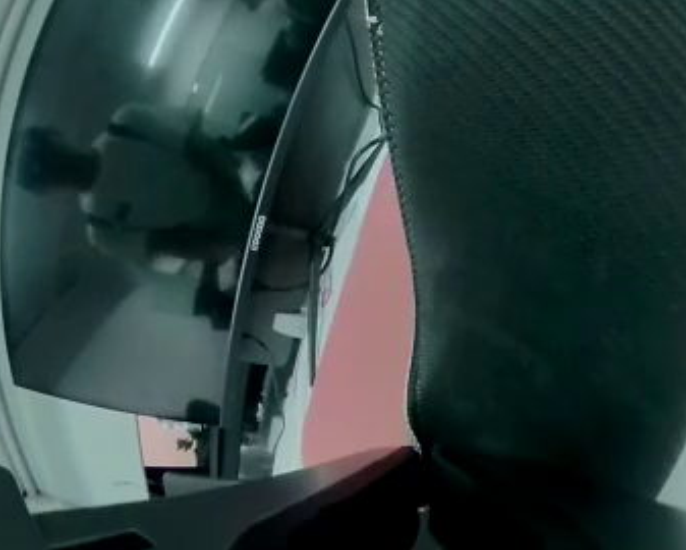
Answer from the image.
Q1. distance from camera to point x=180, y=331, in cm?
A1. 41.2 centimeters

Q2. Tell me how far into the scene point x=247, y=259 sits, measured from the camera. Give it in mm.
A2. 403 millimeters

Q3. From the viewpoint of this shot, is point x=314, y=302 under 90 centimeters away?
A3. Yes

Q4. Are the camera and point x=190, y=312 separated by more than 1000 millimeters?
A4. No

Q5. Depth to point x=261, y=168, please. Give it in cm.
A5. 37.3 centimeters

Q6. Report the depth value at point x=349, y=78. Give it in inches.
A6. 17.8 inches

